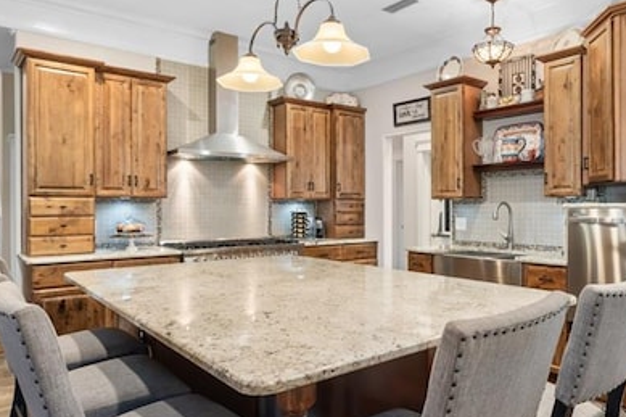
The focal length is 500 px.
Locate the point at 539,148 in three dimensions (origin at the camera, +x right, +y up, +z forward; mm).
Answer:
(1850, 484, 3905)

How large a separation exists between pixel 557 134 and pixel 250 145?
9.12 feet

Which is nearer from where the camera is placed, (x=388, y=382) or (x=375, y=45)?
(x=388, y=382)

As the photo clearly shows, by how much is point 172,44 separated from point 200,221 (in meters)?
1.73

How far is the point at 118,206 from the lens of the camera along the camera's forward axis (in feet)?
15.7

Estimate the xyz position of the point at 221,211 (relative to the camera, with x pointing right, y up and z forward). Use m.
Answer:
(-0.93, -0.03, 5.36)

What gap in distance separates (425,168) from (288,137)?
189cm

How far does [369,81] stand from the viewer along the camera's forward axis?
5.91 m

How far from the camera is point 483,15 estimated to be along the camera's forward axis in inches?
168

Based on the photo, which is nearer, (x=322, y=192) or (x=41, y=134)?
(x=41, y=134)

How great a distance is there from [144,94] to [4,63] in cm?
153

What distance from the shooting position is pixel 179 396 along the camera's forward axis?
1657 mm

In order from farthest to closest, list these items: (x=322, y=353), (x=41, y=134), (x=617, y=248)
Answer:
1. (x=41, y=134)
2. (x=617, y=248)
3. (x=322, y=353)

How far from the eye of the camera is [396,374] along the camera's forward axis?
1.67 metres

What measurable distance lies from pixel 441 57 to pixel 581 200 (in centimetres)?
216

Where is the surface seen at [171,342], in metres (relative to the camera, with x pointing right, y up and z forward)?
(-0.36, -0.35, 1.36)

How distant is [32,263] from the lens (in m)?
3.93

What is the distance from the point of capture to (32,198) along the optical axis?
4141 mm

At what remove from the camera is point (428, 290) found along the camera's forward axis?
1.99 metres

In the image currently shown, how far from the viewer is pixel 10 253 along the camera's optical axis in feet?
20.5

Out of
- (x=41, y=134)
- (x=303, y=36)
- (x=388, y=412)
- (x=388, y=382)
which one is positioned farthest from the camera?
(x=303, y=36)

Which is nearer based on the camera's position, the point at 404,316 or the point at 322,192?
the point at 404,316

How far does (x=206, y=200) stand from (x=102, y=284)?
296 centimetres
